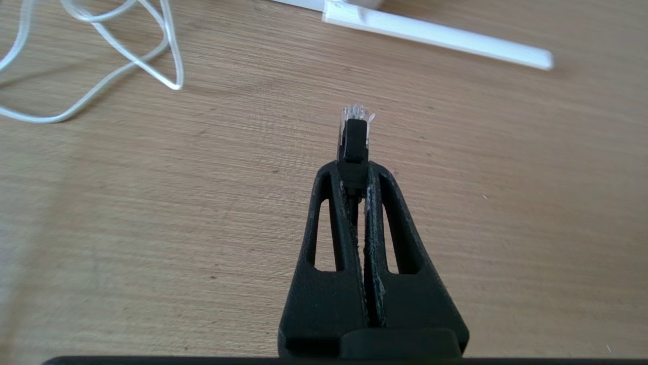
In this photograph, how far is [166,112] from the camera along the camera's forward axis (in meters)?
0.208

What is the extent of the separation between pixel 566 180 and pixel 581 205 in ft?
0.059

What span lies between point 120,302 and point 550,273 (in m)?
0.233

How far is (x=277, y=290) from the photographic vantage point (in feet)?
0.554

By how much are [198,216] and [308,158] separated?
0.239 ft

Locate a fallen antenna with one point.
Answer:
[436,37]

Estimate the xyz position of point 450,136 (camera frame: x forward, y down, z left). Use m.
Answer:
(0.222, -0.034, -0.084)

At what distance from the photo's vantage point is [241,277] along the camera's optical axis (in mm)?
169

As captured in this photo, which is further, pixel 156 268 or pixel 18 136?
pixel 18 136

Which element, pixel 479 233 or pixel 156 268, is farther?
pixel 479 233

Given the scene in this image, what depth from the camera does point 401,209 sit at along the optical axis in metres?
0.102

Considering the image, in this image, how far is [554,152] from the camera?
8.55 inches

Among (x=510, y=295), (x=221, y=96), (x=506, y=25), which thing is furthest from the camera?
(x=506, y=25)

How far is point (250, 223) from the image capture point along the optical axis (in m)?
0.183

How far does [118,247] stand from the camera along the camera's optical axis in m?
0.174

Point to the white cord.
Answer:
(105, 81)

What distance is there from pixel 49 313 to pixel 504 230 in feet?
0.800

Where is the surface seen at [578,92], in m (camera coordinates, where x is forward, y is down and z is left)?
(0.236, -0.068, -0.183)

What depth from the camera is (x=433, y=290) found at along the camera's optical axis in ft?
0.258
